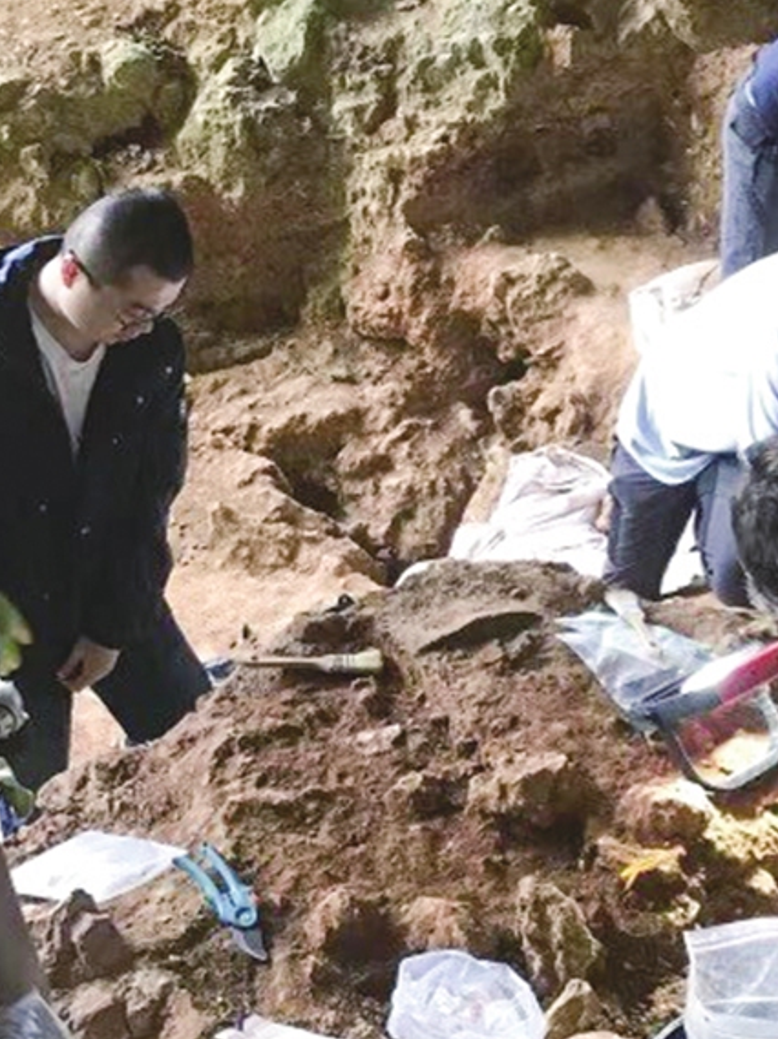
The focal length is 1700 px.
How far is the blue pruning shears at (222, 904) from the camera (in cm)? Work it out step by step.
Opposite edges: (185, 851), (267, 959)
True size parallel to the image plane ≈ 25.1 cm
Apparent size = √((267 − 185)² + (959 − 851)²) = 136 px
Depth = focal length × true size ÷ apparent size = 1700 × 25.1 ÷ 136 = 313.8 cm
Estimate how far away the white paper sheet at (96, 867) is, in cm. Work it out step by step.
Opposite edges: (19, 864), (171, 870)
True size parallel to the image plane ≈ 30.0 cm
Apparent size = √((171 − 19)² + (870 − 864)²) = 152 px
Depth = focal length × true size ÷ apparent size = 1700 × 30.0 ÷ 152 = 335.5 cm
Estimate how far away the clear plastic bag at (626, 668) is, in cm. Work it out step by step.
Opposite edges: (572, 616), (664, 698)
True size parallel to the image plane ≈ 27.3 cm
Apparent size = √((664 − 572)² + (698 − 616)²) = 123 px
Depth = focal length × true size ÷ apparent size = 1700 × 27.3 ÷ 123 = 377.3 cm
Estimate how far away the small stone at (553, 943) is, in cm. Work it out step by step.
Opposite edges: (524, 877), (575, 981)
True size parallel to the image plane ≈ 20.4 cm
Apparent size = √((575 − 524)² + (981 − 877)²) = 116 px
Depth = focal length × true size ÷ apparent size = 1700 × 20.4 ÷ 116 = 299.0 cm
